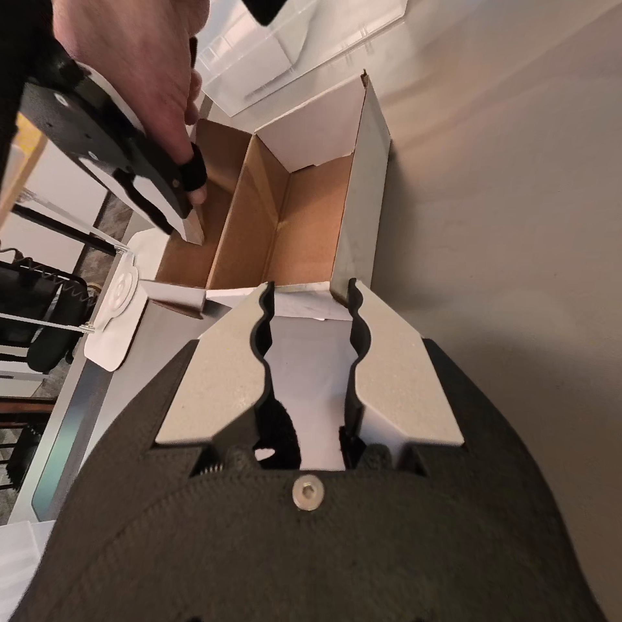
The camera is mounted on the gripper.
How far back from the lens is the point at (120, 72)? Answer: 14.3 cm.
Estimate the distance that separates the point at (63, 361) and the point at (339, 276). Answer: 380.4 cm.
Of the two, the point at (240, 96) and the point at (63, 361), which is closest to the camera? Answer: The point at (240, 96).
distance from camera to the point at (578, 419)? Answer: 10.7 cm.
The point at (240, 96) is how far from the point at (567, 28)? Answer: 34.9 cm.
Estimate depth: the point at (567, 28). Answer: 15.9 cm.
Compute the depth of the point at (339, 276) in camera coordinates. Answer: 14.4 cm.
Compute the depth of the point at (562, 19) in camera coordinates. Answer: 16.2 cm.
